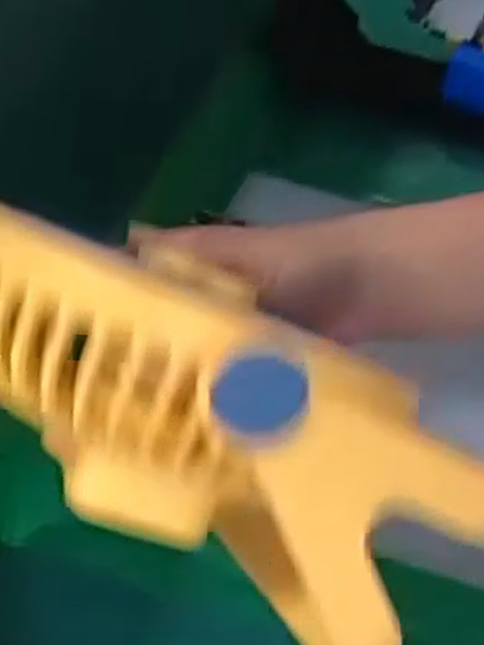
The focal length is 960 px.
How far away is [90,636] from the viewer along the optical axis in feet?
1.503

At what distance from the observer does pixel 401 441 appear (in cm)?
25.7

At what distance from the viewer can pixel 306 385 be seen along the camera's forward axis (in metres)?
0.245

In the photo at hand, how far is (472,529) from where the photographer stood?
0.873 feet

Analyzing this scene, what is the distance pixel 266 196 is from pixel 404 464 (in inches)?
12.27

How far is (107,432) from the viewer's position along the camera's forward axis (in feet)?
0.814

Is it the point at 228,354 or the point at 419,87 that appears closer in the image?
the point at 228,354

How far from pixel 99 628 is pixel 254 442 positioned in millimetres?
256

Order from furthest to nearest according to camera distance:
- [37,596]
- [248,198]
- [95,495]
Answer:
1. [248,198]
2. [37,596]
3. [95,495]

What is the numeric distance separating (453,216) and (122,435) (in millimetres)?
210

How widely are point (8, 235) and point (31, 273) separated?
0.014m

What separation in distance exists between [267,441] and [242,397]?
1.4 centimetres

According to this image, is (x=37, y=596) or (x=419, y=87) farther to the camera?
(x=419, y=87)

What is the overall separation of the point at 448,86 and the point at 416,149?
4.3 centimetres

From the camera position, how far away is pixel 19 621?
451 millimetres

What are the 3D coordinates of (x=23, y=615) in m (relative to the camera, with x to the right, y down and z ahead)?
(-0.100, 0.134, 0.452)

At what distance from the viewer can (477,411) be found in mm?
471

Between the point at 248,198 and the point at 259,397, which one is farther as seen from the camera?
the point at 248,198

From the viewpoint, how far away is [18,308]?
24.6cm

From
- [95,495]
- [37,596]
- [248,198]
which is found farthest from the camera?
[248,198]

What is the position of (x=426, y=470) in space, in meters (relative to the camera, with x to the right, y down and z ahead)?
(0.050, 0.040, 0.259)

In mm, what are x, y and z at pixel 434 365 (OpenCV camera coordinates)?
(93, 21, 463)

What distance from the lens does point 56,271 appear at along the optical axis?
239mm
